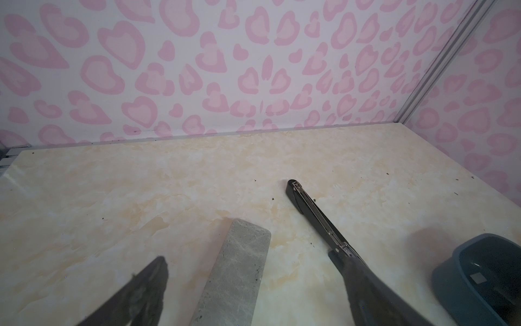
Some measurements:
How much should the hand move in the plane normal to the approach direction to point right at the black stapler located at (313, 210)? right: 11.2 centimeters; down: 13.6 centimeters
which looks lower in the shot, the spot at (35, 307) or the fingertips the spot at (35, 307)
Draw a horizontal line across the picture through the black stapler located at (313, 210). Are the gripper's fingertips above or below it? below
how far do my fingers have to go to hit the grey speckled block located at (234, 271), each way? left: 2.4 centimeters; down: 14.2 centimeters; forward: 9.6 centimeters
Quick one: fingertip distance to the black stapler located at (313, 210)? roughly 26.7 centimeters
